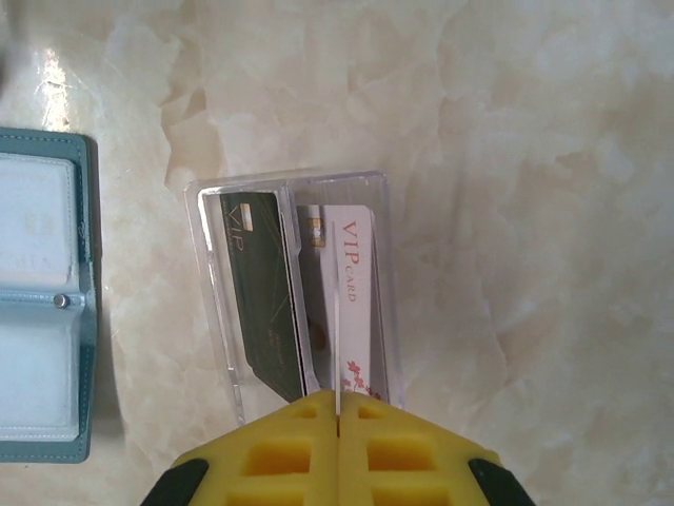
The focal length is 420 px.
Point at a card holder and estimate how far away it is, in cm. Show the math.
Pixel: (47, 279)
Edges: (48, 133), (48, 461)
Size in the image = 461 − 133 = 328 px
Physical size ≈ 15.5 cm
Depth = focal length × physical size ÷ size in the image = 420 × 15.5 ÷ 328 = 19.8 cm
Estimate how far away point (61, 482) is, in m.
0.223
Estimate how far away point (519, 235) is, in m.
0.210
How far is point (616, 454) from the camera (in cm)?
24.5
